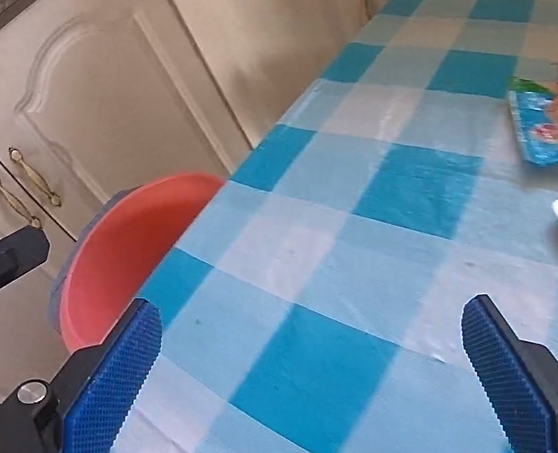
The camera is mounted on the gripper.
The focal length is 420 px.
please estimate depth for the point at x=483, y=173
Roughly 20.3 centimeters.

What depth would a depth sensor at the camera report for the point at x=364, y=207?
Roughly 22.1 centimeters.

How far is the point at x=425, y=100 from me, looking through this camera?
Roughly 25.8 centimeters.

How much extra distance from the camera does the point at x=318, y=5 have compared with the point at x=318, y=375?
Roughly 34.5 centimeters.

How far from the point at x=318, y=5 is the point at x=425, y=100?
Roughly 33.9 centimeters.

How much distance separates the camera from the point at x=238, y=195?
Roughly 26.4 centimeters.

